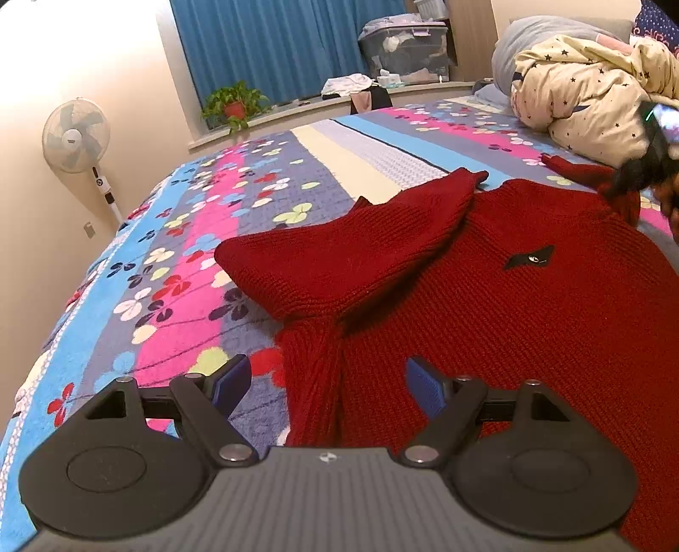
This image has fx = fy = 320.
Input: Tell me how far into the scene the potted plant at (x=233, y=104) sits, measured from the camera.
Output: 1.75 meters
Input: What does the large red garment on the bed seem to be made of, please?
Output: Knitted yarn.
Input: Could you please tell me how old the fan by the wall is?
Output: The photo can't show its age.
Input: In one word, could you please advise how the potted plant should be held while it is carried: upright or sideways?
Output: Upright
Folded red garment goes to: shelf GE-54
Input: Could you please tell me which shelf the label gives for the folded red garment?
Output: The label says it goes to shelf GE-54.
